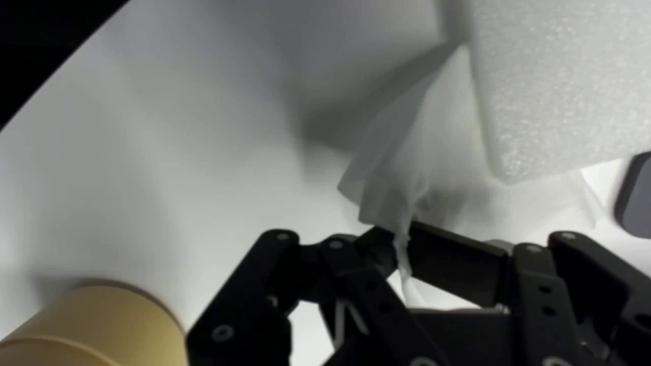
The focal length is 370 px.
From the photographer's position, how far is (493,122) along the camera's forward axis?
6.98 inches

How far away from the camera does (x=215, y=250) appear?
8.47 inches

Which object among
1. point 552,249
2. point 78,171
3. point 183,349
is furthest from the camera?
point 78,171

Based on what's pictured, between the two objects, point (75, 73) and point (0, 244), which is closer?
point (75, 73)

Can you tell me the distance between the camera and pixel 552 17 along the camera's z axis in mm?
162

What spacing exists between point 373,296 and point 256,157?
0.399 feet

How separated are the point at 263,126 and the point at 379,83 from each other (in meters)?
0.062

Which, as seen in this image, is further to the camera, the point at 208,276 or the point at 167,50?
the point at 208,276

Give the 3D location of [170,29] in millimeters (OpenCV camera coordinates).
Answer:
(-75, -74, 177)

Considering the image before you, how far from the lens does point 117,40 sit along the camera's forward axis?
0.180m

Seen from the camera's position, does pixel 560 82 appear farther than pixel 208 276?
No

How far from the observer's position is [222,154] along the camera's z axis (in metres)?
0.196

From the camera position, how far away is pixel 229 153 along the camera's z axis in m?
0.196

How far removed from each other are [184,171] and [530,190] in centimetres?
18.0

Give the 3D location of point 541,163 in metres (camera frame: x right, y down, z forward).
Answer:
(0.104, -0.010, 0.182)

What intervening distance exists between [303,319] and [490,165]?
0.122 m

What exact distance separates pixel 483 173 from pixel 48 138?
22.8 cm

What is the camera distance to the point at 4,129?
0.651 ft

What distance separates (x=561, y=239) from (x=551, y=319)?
2.08 inches

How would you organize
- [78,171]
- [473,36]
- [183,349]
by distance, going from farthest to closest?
[78,171]
[473,36]
[183,349]

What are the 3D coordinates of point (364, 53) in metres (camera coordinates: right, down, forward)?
(0.017, -0.062, 0.176)

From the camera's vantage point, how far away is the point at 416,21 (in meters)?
0.171

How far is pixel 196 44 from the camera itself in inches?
7.03
